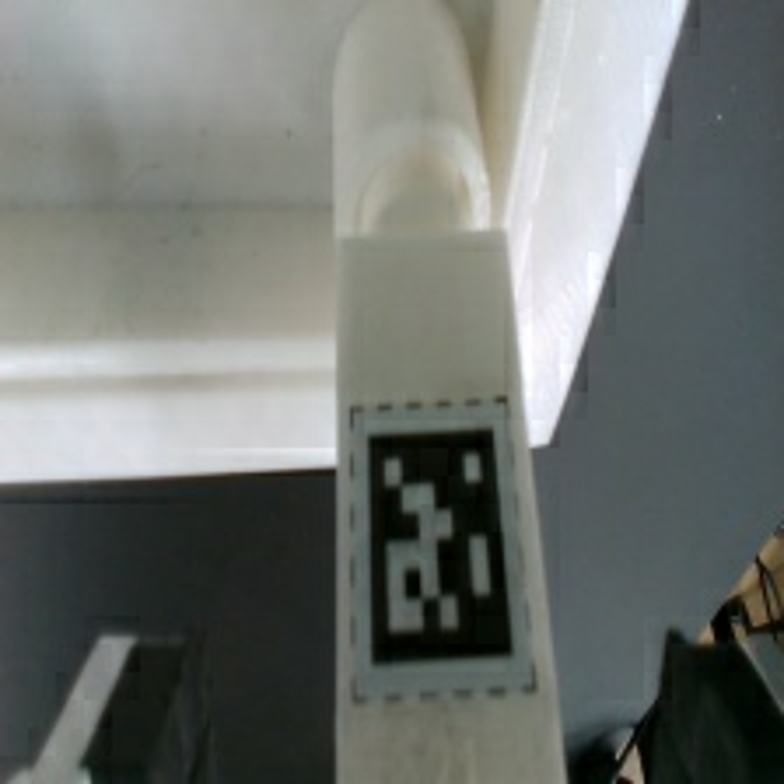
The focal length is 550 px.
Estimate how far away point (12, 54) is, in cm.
11.7
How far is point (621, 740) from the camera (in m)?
0.38
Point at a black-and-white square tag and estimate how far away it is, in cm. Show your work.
Position in the image: (439, 600)
Endpoints: (355, 553), (516, 546)
Size in pixels = √((516 - 355)² + (553 - 546)²) = 161 px
Physical size ≈ 2.4 cm
Depth = focal length × physical size / size in pixels = 550 × 2.4 / 161 = 8.2 cm
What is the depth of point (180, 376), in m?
0.13
